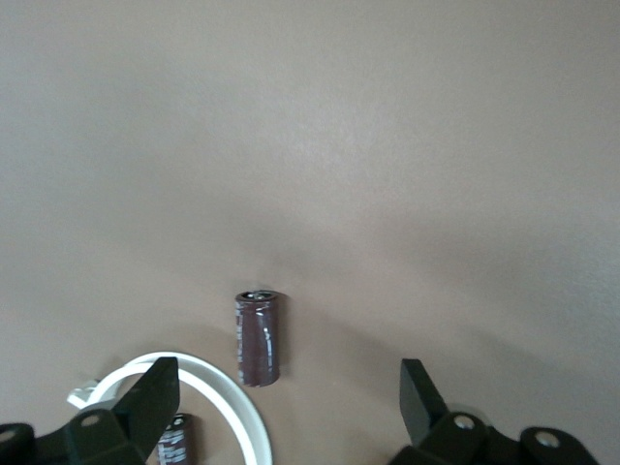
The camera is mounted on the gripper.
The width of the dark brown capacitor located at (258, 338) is 1.1 inches.
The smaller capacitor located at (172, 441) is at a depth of 11.2 inches.
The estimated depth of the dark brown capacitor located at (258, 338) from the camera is 10.1 inches.
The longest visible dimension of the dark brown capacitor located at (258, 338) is 2.6 inches.
